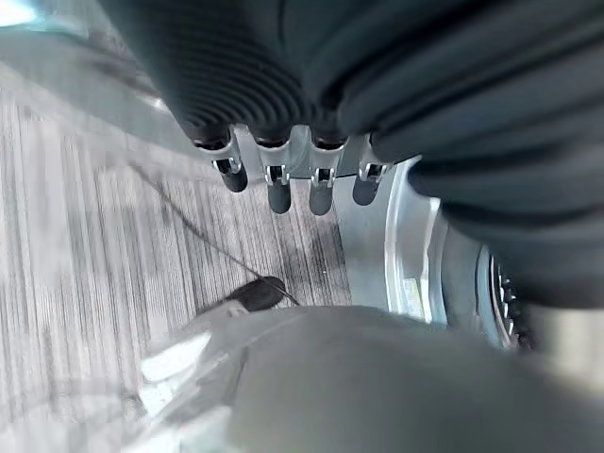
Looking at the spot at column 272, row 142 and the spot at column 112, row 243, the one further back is the spot at column 112, row 243.
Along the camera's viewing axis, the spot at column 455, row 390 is 0.113 meters out.
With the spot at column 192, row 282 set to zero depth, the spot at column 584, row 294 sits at -0.531 meters.
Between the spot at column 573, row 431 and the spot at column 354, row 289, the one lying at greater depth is the spot at column 354, row 289.
